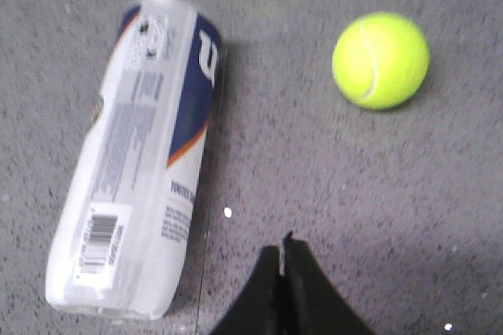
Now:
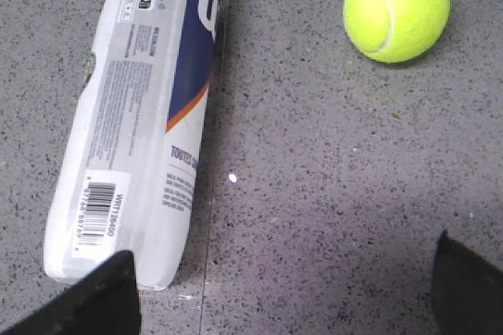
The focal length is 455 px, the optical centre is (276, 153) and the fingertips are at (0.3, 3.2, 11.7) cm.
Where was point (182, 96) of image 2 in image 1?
[182, 136]
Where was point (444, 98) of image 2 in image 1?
[426, 140]
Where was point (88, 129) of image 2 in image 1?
[94, 164]
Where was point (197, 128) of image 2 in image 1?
[196, 165]
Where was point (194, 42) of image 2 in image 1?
[195, 88]
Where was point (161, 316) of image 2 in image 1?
out of view
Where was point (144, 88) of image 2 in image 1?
[147, 129]
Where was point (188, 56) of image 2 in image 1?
[189, 101]
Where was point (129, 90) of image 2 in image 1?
[133, 130]
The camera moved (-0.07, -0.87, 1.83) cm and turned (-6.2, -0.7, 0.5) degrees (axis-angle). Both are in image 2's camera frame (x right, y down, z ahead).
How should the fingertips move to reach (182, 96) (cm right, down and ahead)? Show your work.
Same point in image 1: (182, 136)
Lens distortion: small
Without the rotation = (182, 136) rotated by (6.2, 0.7, -0.5) degrees = (187, 87)
Disparity in y = 87 - 96 = -9 px, too small to triangulate
Estimated depth ≈ 26.7 cm
Right of the camera = (x - centre x) × depth / focal length = (182 - 276) × 26.7 / 455 = -5.5 cm
Down from the camera = (y - centre y) × depth / focal length = (96 - 153) × 26.7 / 455 = -3.3 cm
Offset = (right, down, depth) - fingertips = (-5.5, -3.3, 26.7) - (0.3, 3.2, 11.7) = (-5.8, -6.5, 15.0) cm
Between the fingers? no
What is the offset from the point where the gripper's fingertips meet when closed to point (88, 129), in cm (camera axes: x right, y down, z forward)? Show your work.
Same point in image 1: (94, 164)
Lens distortion: small
Without the rotation = (94, 164) rotated by (6.2, 0.7, -0.5) degrees = (100, 116)
Disparity in y = 116 - 129 = -13 px
Pixels from centre = 116 - 153 = -37 px
Depth = (focal length × move down - pixels from centre × move ahead) / disparity = (455 × (-0.87) - (-37) × 1.83) / (-13) = (-395.85 - (-67.71)) / (-13) = -328.14 / (-13) = 25.2 cm
Right of the camera = (x - centre x) × depth / focal length = (88 - 276) × 25.2 / 455 = -10.4 cm
Down from the camera = (y - centre y) × depth / focal length = (129 - 153) × 25.2 / 455 = -1.3 cm
Offset = (right, down, depth) - fingertips = (-10.4, -1.3, 25.2) - (0.3, 3.2, 11.7) = (-10.7, -4.5, 13.5) cm
Between the fingers? no
